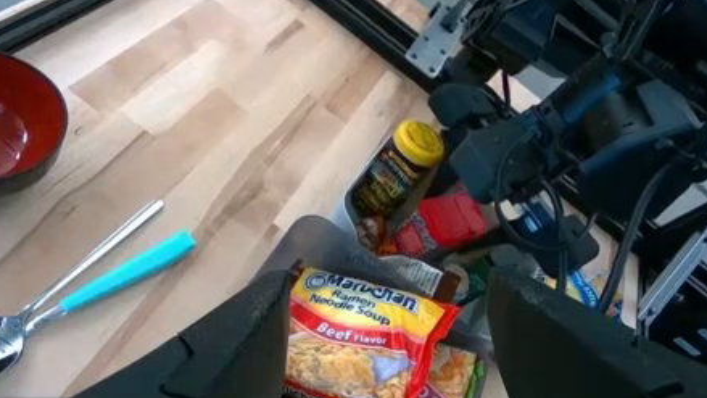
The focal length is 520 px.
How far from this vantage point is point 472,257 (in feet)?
1.565

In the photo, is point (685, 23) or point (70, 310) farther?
point (70, 310)

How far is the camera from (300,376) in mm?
365

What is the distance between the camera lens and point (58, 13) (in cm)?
47.7

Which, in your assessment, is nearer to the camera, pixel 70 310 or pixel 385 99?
pixel 70 310

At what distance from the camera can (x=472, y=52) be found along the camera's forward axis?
66.5 cm

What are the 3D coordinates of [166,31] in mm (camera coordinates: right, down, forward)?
(-198, -178, 548)

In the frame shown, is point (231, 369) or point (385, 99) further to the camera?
point (385, 99)

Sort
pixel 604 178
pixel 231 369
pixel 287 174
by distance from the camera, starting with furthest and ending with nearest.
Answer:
pixel 287 174
pixel 604 178
pixel 231 369

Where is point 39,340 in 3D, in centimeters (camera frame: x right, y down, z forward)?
(-21.5, 9.7, 35.1)

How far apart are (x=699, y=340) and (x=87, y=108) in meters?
0.886

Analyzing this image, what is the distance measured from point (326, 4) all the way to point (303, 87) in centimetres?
16.2

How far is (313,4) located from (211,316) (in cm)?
67.4

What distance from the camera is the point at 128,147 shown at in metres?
0.458

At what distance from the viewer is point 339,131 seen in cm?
59.5

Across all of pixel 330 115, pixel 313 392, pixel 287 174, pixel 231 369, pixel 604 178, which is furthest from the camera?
pixel 330 115

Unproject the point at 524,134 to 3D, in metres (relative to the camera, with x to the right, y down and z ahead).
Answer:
(0.127, -0.048, 0.391)

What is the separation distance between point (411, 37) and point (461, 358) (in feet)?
1.559

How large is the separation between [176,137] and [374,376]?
0.285 meters

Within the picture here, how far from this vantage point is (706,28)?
1.065ft

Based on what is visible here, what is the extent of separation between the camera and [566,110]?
0.376 metres

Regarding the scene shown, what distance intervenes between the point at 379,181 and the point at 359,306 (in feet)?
0.431

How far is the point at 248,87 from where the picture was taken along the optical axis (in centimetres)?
56.2
